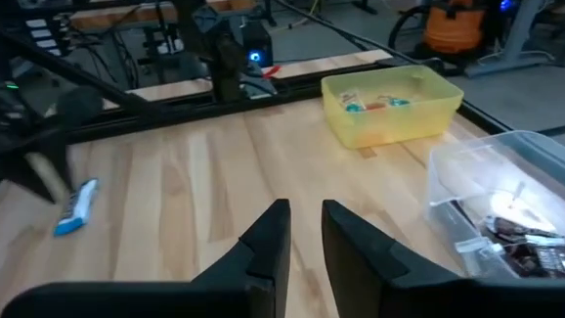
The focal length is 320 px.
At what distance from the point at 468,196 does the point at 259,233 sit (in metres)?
0.387

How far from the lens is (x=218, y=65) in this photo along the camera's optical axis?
531 millimetres

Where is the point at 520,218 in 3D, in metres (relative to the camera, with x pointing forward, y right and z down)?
(0.353, 0.268, 0.067)

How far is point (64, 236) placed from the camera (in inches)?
14.60

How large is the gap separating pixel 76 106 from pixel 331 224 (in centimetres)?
35.3

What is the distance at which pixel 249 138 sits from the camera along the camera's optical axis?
1.688 ft

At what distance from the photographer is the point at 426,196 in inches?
15.27

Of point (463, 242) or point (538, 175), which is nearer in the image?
point (463, 242)

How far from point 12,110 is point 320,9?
428.4cm

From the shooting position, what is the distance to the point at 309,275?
0.313m

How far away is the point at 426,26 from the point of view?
2813 mm

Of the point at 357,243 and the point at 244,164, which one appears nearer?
the point at 357,243

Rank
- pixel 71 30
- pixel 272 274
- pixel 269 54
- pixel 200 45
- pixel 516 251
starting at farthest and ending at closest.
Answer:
1. pixel 269 54
2. pixel 71 30
3. pixel 200 45
4. pixel 516 251
5. pixel 272 274

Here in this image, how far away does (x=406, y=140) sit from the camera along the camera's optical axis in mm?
483

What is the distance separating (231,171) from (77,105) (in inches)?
7.84

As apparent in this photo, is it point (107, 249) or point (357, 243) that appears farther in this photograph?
point (107, 249)

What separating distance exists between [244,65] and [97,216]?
0.322 meters

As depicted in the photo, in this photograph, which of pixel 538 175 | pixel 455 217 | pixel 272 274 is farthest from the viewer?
pixel 538 175

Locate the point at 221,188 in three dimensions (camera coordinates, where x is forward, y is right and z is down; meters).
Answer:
(0.423, -0.081, 0.039)

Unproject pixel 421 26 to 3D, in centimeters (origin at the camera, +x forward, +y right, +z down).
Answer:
(316.7, 139.0, -131.5)

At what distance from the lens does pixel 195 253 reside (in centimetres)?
34.1

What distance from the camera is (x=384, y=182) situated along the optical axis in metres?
0.413

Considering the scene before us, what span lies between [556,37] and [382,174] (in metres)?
3.413
